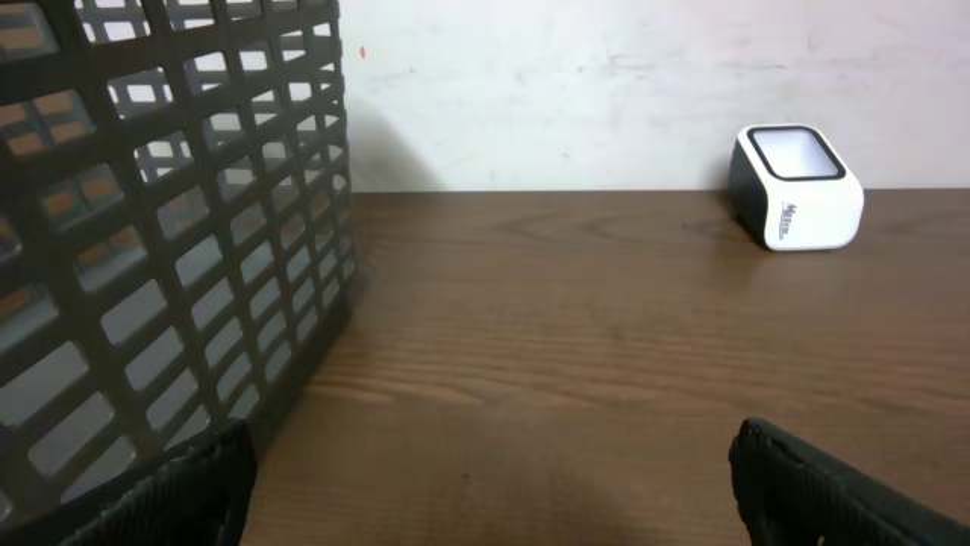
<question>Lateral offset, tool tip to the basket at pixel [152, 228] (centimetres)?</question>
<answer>Seen from the wrist camera, the basket at pixel [152, 228] is offset from the fingertips by 12.4cm left.</answer>
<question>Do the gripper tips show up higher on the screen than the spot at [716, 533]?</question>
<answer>Yes.</answer>
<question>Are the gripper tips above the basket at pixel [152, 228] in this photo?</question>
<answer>No.</answer>
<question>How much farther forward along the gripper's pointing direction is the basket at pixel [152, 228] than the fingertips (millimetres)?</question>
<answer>Along where the gripper points, the separation between its tips and the basket at pixel [152, 228] is 99mm.</answer>
